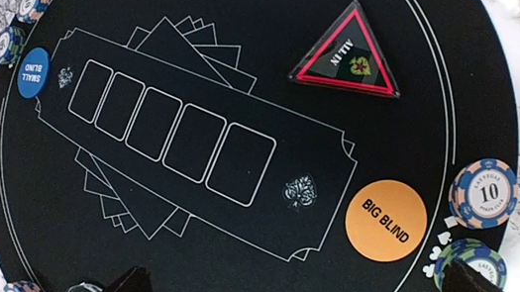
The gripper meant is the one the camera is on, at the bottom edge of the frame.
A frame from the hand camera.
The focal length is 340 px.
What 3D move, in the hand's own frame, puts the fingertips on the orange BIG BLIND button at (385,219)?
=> 0.052 m right, then 0.049 m down, then 0.082 m forward
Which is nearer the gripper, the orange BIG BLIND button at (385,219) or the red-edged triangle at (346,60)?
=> the orange BIG BLIND button
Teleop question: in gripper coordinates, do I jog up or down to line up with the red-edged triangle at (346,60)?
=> up
